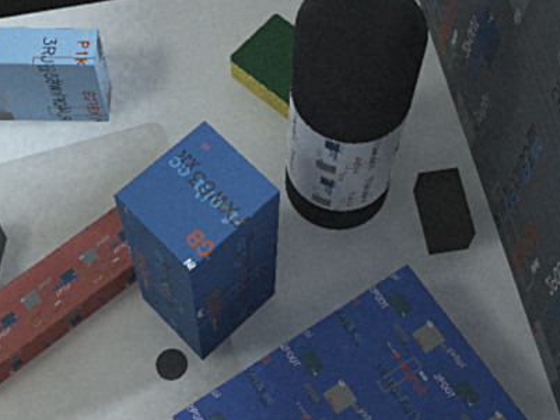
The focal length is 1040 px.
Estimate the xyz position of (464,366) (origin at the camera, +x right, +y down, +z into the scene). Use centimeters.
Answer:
(13.2, 11.2, 75.9)

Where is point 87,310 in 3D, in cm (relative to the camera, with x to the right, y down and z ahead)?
(-15.0, 7.8, 82.2)

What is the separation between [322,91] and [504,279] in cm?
27.1

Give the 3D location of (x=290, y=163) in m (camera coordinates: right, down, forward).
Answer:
(0.008, -0.037, 0.824)

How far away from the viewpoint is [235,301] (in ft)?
2.540

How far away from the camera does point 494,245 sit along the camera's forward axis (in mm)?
870

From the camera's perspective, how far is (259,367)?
29.73 inches

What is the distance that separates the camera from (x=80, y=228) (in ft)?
2.842

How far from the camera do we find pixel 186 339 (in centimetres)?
81.3

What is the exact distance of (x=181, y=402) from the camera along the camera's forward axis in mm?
810

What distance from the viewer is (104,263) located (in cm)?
81.6

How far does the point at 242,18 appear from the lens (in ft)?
3.138

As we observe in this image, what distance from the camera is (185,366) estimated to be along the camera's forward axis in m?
0.819
